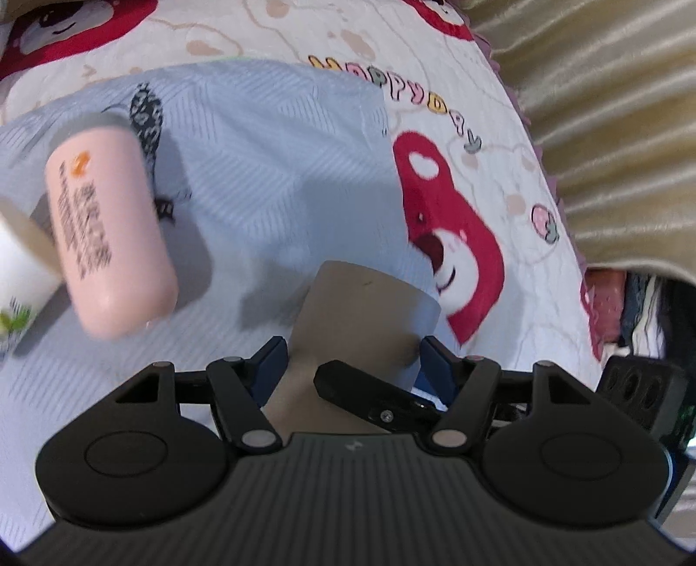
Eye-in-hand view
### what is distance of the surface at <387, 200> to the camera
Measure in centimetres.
It's about 28.0 centimetres away.

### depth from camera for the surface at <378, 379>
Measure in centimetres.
Approximately 13.5 centimetres.

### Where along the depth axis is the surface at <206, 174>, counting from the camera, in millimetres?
Depth: 201 millimetres.

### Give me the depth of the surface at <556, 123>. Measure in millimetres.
The surface at <556, 123> sits about 604 millimetres away.

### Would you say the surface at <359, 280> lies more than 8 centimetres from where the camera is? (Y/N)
Y

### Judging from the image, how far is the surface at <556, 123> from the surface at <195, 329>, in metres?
Close to 0.820 metres.

